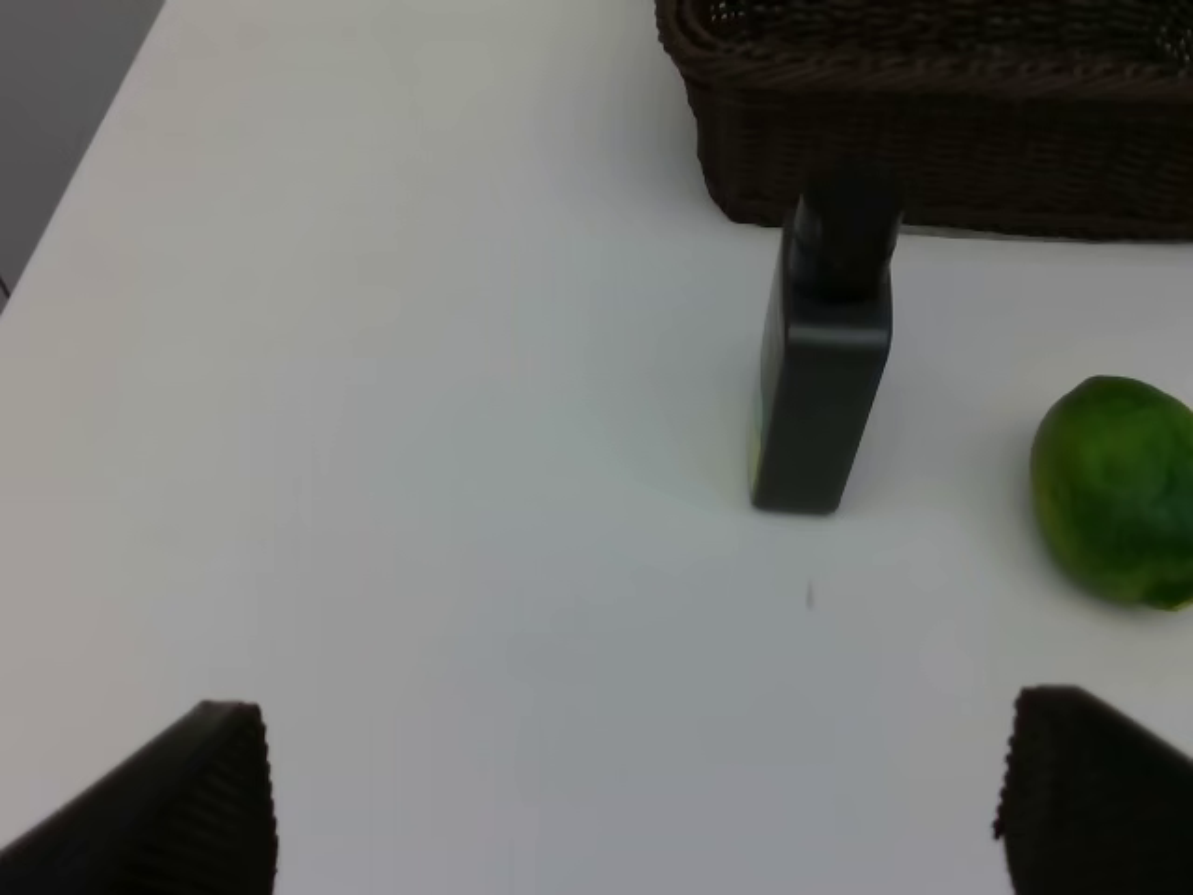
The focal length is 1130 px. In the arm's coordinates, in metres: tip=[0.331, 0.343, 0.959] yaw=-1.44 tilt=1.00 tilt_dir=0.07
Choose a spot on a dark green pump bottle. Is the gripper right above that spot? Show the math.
Dark green pump bottle: at (821, 383)
Spot straight below the gripper: below the image
Error right in the image ≈ 0.082 m
Error up in the image ≈ 0.176 m
Image right, in the arm's axes = (cos(yaw), sin(yaw)) = (cos(-1.44), sin(-1.44)) = (0.130, -0.991)
Image up, in the arm's axes = (-sin(yaw), cos(yaw)) = (0.991, 0.130)
Move = error right × image right + error up × image up = 0.082 × (0.130, -0.991) + 0.176 × (0.991, 0.130) = (0.185, -0.058) m
Goal = tip + move = (0.331, 0.343) + (0.185, -0.058) = (0.516, 0.285) m
Distance to move = √(0.185² + (-0.058)²) = 0.194 m
Lined up (within 0.02 m)? 0.194 ≥ 0.02, so no
